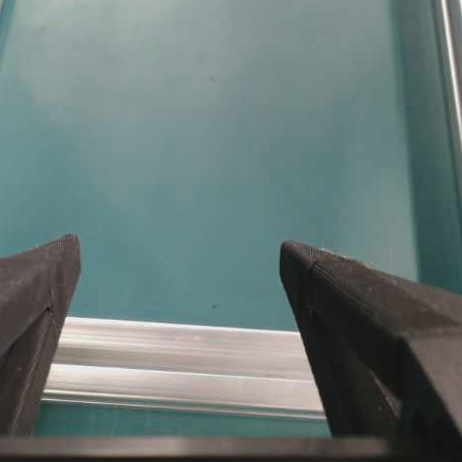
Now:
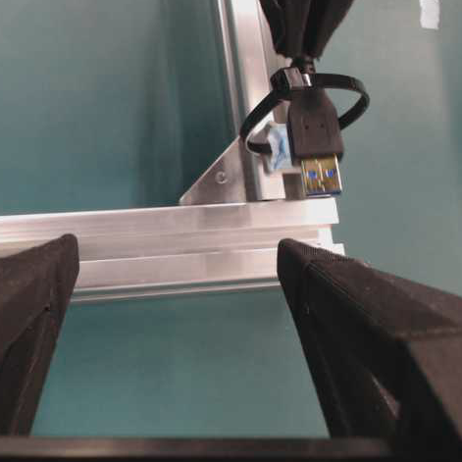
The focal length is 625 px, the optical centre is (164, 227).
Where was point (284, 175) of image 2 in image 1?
out of view
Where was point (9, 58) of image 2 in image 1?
[261, 181]
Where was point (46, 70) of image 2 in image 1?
[294, 194]
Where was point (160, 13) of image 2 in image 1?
[401, 149]
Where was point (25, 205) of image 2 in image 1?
[270, 319]
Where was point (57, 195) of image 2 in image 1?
hidden
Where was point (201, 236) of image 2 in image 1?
hidden
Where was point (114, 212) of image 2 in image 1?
hidden
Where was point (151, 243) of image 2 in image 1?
hidden
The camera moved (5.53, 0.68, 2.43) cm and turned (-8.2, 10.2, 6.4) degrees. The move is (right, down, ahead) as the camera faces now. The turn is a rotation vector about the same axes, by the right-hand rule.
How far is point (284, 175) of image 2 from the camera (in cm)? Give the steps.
In image 1: out of view, so can't triangulate
Depth ≈ 24.1 cm
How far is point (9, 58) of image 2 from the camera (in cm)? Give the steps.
In image 1: (261, 181)
Lens distortion: small
Corrected for the turn = (261, 181) rotated by (8.2, -10.2, -6.4) degrees = (139, 86)
Shift in x = 139 − 9 = 130 px
Pixels from centre = 139 − 164 = -25 px
Depth = (focal length × move right − pixels from centre × move ahead) ÷ shift = (625 × 5.53 − (-25) × 2.43) ÷ 130 = (3456.25 − (-60.75)) ÷ 130 = 3517 ÷ 130 = 27.1 cm
